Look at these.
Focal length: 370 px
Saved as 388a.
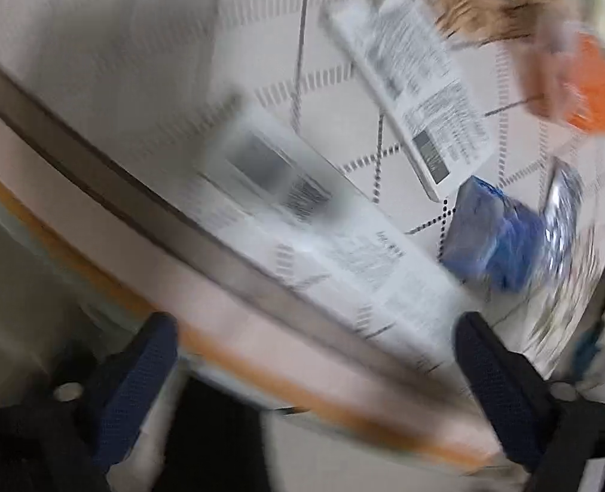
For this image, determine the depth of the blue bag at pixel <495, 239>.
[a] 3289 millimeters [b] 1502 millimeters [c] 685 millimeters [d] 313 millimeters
d
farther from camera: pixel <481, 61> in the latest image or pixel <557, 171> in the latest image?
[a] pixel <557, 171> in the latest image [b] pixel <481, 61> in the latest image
a
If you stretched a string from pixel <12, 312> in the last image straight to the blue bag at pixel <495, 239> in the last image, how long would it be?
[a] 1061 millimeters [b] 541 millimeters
a
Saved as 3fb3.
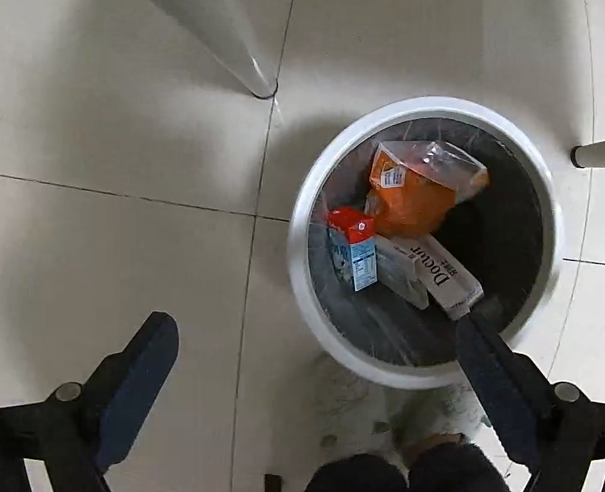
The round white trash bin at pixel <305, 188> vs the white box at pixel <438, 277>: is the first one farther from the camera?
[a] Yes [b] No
b
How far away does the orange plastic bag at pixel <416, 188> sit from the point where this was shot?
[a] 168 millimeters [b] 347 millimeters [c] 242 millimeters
b
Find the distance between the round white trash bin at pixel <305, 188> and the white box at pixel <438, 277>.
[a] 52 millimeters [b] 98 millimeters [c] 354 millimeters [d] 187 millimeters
d
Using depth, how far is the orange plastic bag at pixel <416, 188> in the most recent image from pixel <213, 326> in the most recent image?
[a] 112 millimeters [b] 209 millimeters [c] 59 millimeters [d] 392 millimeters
d
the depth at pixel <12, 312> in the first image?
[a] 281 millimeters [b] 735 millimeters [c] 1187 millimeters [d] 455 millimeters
b
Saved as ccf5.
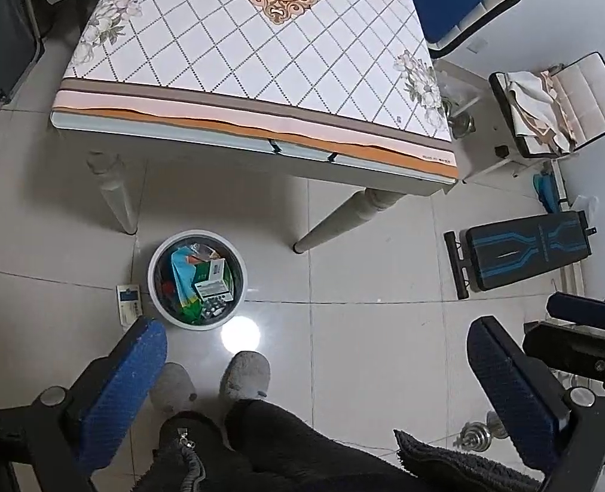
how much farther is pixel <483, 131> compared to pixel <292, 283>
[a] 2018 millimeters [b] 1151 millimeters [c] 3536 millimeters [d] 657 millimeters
d
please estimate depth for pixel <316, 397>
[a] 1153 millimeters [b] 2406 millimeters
a
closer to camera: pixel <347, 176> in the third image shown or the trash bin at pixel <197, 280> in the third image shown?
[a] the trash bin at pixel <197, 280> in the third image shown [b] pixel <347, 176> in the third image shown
b
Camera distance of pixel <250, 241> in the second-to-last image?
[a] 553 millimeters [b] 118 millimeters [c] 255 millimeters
a
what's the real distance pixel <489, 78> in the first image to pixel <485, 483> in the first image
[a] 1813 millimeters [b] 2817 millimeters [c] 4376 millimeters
a
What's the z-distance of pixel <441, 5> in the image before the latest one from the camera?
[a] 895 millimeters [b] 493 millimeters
b
